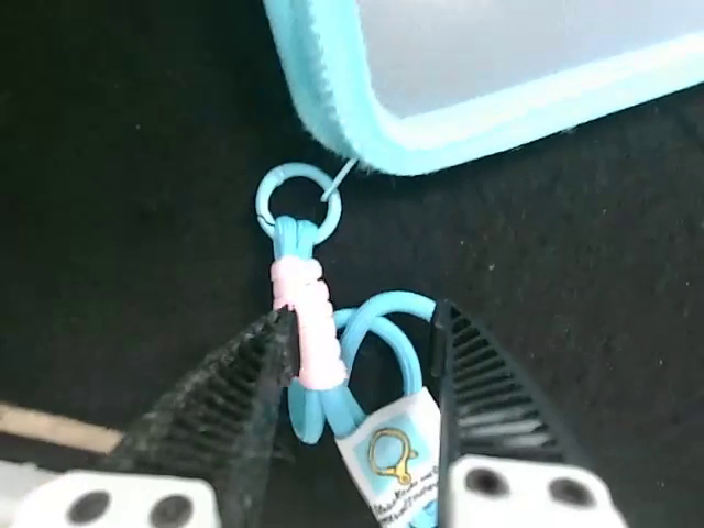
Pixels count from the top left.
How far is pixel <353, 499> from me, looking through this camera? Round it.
Depth: 0.17 meters.

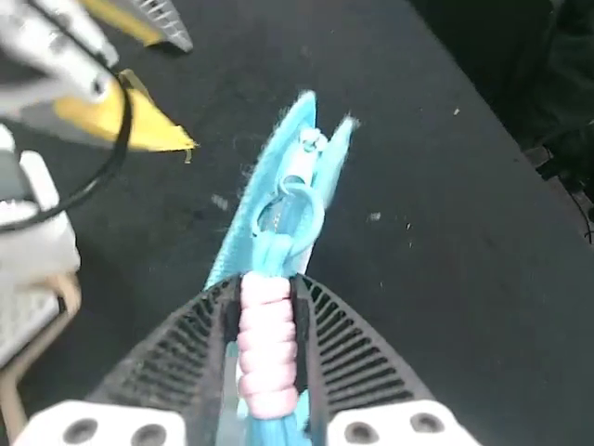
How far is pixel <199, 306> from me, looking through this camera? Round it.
Depth: 0.12 meters.

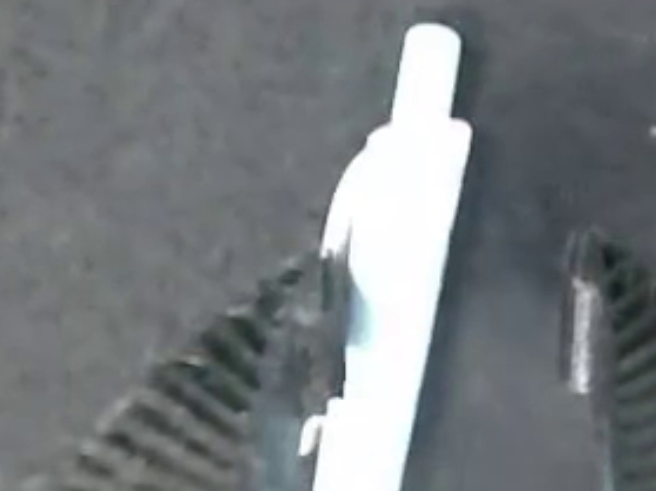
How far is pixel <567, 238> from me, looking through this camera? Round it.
Depth: 0.13 meters.

